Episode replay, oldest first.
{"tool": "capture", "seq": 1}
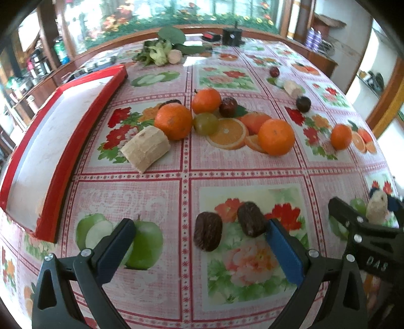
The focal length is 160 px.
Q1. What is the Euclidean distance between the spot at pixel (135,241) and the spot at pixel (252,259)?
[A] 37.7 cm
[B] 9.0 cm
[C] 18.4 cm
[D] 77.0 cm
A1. [B]

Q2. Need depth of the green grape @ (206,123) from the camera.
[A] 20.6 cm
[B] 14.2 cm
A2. [B]

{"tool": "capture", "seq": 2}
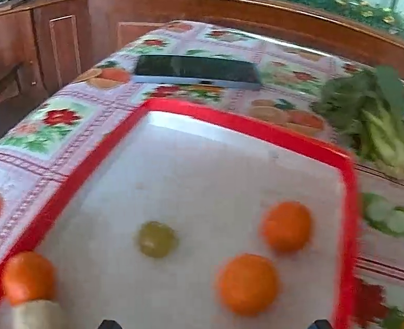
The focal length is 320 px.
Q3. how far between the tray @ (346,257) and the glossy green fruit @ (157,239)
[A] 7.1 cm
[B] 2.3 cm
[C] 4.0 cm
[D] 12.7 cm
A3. [D]

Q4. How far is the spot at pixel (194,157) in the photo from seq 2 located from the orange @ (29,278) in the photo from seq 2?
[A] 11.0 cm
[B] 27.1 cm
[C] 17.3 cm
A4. [C]

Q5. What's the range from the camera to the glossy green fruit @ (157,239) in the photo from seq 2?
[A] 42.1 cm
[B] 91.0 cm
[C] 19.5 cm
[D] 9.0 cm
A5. [C]

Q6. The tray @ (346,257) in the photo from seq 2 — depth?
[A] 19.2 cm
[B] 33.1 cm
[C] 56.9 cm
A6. [A]

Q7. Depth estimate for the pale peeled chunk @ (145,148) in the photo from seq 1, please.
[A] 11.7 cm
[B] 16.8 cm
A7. [A]

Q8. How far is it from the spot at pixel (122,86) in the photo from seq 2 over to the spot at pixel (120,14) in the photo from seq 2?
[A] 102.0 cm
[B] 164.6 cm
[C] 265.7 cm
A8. [A]

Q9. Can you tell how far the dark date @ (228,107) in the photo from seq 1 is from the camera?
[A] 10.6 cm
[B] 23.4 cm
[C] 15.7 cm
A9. [C]

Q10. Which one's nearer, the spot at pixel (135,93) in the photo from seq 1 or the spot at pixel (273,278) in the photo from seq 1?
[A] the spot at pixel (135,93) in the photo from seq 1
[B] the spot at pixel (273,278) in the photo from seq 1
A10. [B]

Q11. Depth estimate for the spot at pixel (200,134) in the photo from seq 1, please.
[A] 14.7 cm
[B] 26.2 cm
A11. [A]

